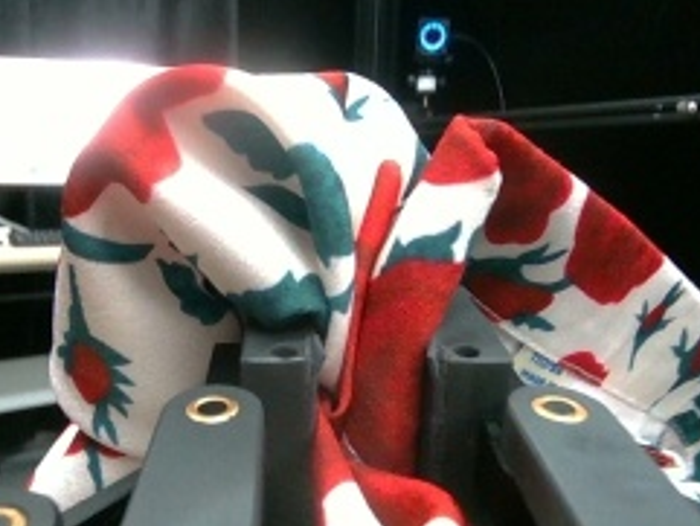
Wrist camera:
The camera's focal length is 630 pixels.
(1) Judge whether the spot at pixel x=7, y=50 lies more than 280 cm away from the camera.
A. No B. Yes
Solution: A.
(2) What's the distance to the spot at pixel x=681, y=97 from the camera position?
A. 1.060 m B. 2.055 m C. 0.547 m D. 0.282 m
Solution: A.
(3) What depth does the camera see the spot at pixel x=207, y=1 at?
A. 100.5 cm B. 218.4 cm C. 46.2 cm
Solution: B.
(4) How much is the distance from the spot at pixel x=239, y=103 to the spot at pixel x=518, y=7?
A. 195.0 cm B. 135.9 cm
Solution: B.
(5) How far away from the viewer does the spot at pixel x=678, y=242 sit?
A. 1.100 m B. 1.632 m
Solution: A.
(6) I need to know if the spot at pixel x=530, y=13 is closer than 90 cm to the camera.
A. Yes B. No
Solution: B.
